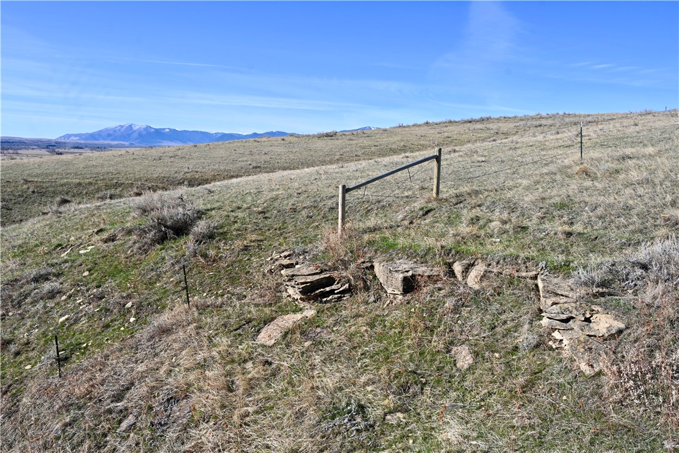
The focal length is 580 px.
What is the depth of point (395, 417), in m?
8.554
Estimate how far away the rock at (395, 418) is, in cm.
860.4
